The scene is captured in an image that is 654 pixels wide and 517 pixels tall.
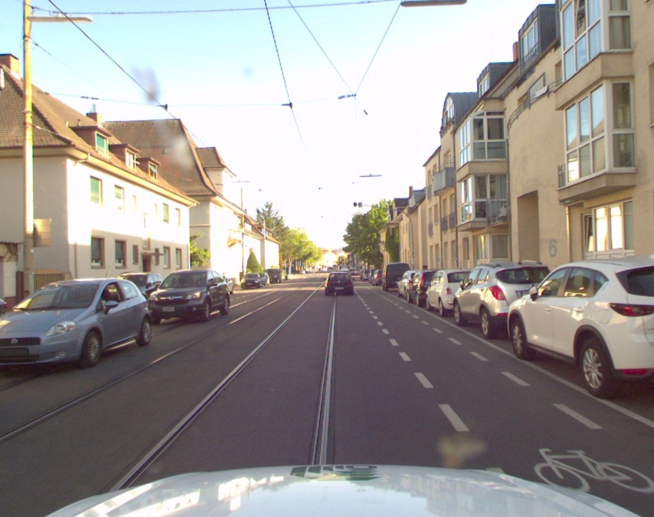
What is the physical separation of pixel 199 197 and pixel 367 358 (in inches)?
1619

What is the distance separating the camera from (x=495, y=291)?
37.5 ft

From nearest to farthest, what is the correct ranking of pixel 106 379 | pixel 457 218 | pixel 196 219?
pixel 106 379 → pixel 457 218 → pixel 196 219

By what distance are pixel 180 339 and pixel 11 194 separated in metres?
15.5

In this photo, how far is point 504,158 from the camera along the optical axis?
24504mm

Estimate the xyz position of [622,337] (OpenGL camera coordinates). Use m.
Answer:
(3.28, -0.87, -5.89)

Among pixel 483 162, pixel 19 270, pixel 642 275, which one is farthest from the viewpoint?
pixel 483 162

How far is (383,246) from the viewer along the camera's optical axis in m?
78.6

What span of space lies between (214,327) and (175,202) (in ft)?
82.9

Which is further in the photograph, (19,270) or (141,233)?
(141,233)

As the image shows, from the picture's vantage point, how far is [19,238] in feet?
74.3

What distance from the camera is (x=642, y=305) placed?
5757 mm

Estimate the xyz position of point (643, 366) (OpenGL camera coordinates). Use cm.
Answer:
(345, -117, -577)

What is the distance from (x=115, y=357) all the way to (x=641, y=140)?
11.9m

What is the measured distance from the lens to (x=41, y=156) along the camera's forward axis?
74.5 feet

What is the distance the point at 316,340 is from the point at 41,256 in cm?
1664

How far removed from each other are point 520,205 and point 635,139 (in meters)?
8.44

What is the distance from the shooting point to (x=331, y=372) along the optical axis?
7654 millimetres

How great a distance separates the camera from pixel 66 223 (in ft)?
74.2

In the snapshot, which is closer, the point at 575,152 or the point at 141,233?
the point at 575,152

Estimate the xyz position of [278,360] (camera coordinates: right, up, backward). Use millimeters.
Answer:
(-797, -1674, -8770)

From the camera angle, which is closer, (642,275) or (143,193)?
(642,275)

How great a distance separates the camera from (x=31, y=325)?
820 centimetres
